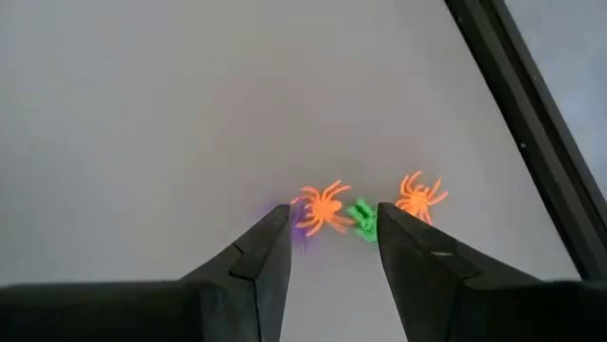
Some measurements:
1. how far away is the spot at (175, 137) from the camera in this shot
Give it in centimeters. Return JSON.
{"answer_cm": 16.2}
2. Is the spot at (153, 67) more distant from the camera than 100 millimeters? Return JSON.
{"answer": true}
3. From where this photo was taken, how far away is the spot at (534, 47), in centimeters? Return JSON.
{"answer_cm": 17.1}
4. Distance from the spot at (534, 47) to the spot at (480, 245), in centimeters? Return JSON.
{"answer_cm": 11.5}
